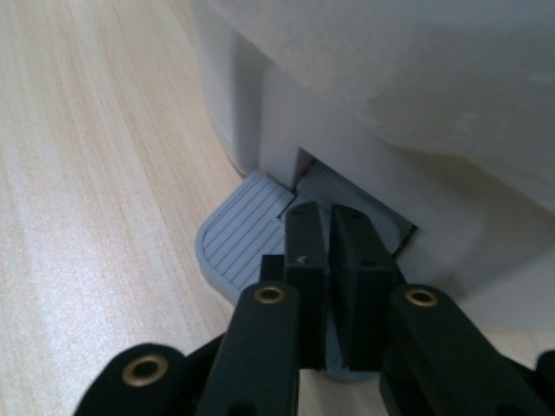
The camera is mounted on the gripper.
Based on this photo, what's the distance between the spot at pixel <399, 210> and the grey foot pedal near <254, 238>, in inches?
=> around 1.7 inches
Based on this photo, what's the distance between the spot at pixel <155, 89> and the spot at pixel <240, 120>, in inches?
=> around 2.7 inches
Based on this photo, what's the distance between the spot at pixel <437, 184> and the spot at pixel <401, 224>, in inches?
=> around 0.6 inches
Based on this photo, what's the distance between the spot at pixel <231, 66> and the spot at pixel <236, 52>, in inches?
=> around 0.2 inches
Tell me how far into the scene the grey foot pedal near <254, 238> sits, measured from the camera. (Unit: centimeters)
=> around 11.3 centimeters
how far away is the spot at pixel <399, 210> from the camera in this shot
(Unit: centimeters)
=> around 9.0 centimeters
